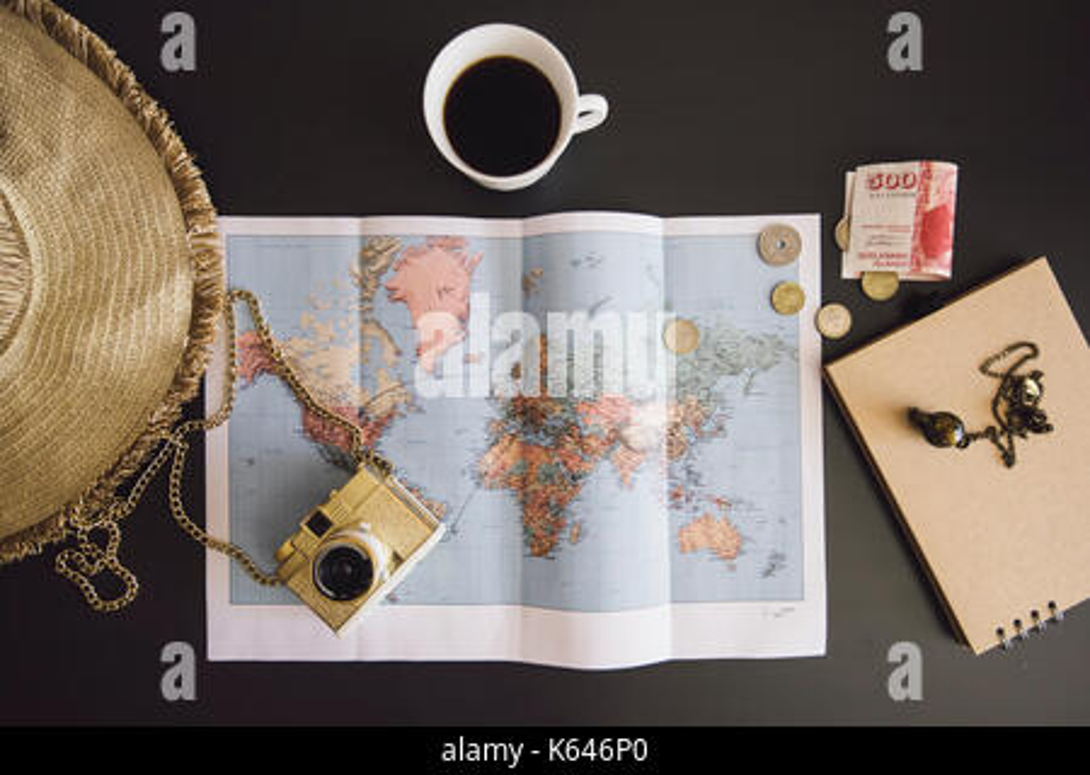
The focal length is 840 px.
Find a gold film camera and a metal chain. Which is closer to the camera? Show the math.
Gold film camera: at (357, 546), depth ≈ 49.2 cm
Metal chain: at (178, 451), depth ≈ 54.4 cm
Comparison: 49.2 < 54.4
Closer to the camera: gold film camera
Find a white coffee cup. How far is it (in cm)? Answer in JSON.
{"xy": [517, 49], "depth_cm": 50.7}
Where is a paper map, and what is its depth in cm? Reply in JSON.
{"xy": [534, 437], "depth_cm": 54.4}
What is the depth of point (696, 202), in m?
0.544
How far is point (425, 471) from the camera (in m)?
0.548
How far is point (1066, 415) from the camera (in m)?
0.547
